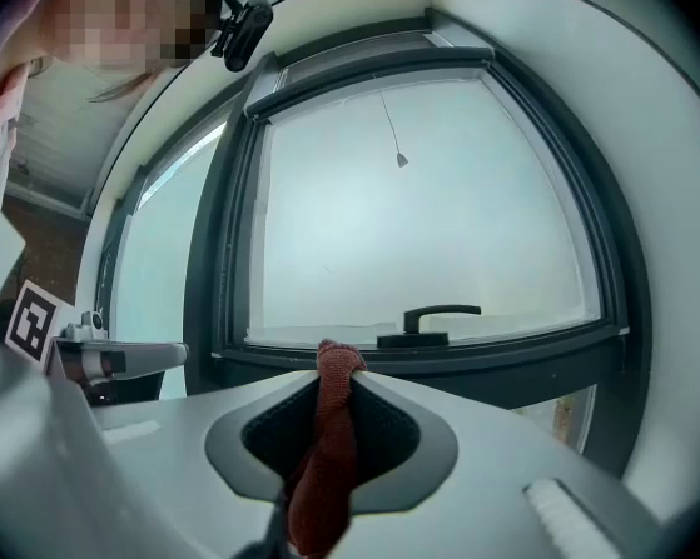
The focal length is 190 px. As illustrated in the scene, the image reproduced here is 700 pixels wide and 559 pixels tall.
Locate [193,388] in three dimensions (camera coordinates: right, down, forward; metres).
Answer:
(-0.365, 0.259, 0.326)

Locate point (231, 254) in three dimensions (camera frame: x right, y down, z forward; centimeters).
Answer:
(-29.3, -6.3, 41.6)

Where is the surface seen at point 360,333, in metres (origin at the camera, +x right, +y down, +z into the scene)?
(0.020, 0.105, 0.361)

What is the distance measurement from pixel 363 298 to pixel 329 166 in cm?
35.2

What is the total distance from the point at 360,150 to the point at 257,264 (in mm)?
402

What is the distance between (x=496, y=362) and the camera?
0.728 ft

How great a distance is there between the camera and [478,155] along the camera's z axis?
351 millimetres

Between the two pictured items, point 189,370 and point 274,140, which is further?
point 274,140

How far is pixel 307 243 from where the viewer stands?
1.419ft

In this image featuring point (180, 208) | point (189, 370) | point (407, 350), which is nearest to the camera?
point (407, 350)

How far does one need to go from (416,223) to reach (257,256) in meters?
0.398

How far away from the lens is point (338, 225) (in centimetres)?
41.7

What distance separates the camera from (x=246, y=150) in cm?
47.2

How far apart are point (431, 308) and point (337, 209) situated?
0.294 m

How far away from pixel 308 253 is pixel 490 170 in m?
0.457

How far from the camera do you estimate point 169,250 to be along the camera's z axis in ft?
2.207

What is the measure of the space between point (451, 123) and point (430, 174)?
0.193 metres

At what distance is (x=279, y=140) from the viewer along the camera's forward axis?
53.6cm

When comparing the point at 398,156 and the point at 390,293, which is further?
the point at 398,156

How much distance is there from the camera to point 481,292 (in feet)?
1.030

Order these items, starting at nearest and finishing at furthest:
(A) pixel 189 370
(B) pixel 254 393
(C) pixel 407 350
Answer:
(B) pixel 254 393 < (C) pixel 407 350 < (A) pixel 189 370

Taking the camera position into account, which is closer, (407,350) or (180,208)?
(407,350)

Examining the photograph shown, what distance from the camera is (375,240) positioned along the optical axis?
387 millimetres
